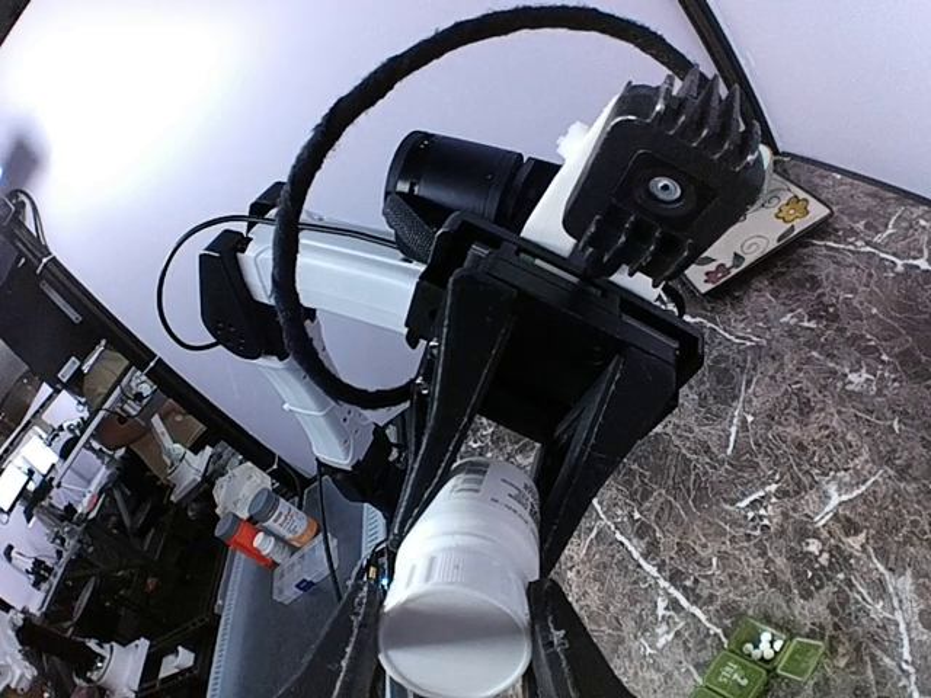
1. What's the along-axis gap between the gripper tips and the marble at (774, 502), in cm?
around 19 cm
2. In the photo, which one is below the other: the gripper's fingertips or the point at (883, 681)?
the point at (883, 681)
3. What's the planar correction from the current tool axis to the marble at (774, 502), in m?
right 0.26 m and down 0.17 m
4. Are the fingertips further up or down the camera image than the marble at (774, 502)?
down
